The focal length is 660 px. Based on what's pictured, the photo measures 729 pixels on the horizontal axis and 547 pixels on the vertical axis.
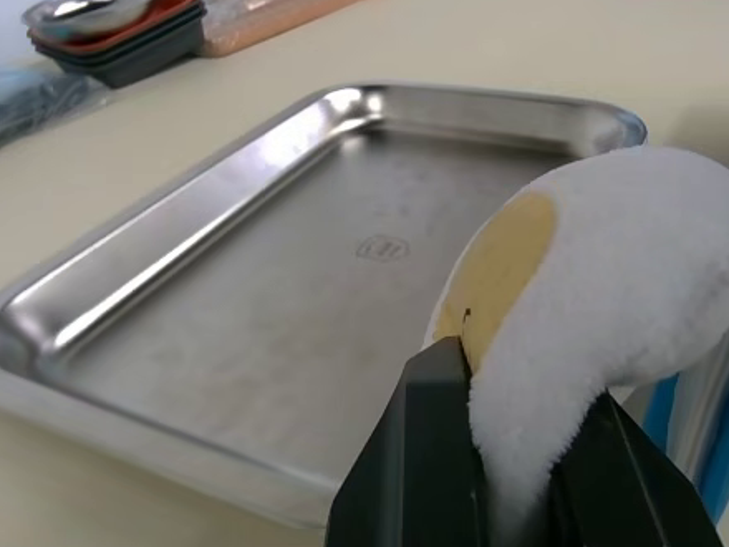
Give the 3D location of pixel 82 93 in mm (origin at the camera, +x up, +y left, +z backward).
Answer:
(138, 216, -524)

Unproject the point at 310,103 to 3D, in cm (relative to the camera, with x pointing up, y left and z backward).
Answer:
(10.5, 3.2, -41.0)

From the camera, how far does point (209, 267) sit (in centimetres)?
31.3

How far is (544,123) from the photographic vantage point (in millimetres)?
376

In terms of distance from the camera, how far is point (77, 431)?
7.98 inches

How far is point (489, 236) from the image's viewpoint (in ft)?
0.308

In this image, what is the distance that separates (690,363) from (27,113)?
0.510m

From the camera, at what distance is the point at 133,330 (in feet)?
0.916

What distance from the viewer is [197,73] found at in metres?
0.575

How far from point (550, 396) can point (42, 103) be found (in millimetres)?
520

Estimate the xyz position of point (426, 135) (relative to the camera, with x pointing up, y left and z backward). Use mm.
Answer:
(87, -40, -409)

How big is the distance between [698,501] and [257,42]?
0.636 metres

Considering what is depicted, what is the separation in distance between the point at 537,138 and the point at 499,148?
0.023 metres

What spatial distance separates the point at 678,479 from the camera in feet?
0.192

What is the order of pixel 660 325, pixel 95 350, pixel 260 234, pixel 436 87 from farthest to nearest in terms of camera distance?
pixel 436 87 > pixel 260 234 > pixel 95 350 > pixel 660 325

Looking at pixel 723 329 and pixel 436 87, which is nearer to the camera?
pixel 723 329

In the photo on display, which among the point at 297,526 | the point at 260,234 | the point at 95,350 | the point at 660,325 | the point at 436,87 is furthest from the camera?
the point at 436,87

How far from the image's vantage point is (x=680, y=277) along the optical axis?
7.0 centimetres

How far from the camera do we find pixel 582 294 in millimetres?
69

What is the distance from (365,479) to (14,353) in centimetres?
22.6

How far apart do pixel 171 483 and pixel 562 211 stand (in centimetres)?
16.4

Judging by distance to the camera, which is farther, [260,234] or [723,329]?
[260,234]

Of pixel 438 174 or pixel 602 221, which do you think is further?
pixel 438 174
